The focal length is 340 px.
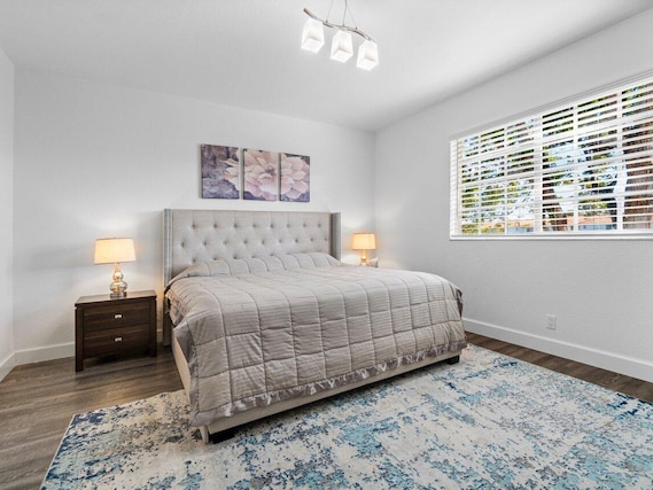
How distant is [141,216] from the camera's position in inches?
131

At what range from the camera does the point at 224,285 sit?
2512 millimetres

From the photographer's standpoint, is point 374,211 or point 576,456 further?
point 374,211

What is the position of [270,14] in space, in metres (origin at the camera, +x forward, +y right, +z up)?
(2.18, -0.36, 1.49)

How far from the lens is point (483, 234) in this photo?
10.7ft

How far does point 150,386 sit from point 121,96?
2630 mm

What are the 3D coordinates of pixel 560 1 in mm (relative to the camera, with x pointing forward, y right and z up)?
(2031, 1456, 1509)

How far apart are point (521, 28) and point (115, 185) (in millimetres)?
3591

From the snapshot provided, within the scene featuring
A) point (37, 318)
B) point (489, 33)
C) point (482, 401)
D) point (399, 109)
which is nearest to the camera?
point (482, 401)

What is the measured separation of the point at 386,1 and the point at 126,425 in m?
2.86

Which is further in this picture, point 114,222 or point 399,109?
point 399,109

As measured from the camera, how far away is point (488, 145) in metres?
3.25

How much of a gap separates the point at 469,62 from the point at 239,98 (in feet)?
7.31

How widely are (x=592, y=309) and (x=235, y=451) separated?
2.62 meters

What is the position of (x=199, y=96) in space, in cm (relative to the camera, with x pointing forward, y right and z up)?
(348, -130, 152)

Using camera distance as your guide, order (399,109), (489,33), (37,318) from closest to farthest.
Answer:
1. (489,33)
2. (37,318)
3. (399,109)

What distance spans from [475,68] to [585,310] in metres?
2.18

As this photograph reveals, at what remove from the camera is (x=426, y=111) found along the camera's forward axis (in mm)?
3853

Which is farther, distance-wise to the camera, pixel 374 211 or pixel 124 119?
pixel 374 211

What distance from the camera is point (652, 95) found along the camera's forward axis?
2.18m

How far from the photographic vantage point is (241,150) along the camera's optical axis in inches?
148

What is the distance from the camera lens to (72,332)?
3.06m

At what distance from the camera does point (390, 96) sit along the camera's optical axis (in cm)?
350
